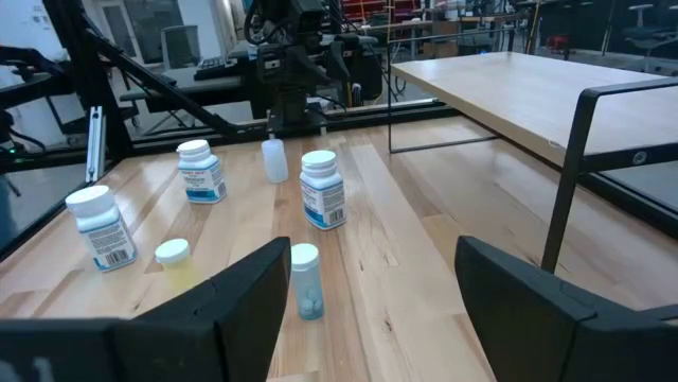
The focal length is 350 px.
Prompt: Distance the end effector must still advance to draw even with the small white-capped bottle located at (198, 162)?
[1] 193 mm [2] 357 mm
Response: 2

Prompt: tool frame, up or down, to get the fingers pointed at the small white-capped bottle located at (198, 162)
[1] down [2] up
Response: 1

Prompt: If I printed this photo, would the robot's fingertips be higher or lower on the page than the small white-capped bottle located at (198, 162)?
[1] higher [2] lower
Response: 2

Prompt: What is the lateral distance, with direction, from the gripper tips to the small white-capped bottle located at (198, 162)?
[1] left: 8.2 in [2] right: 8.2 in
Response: 1

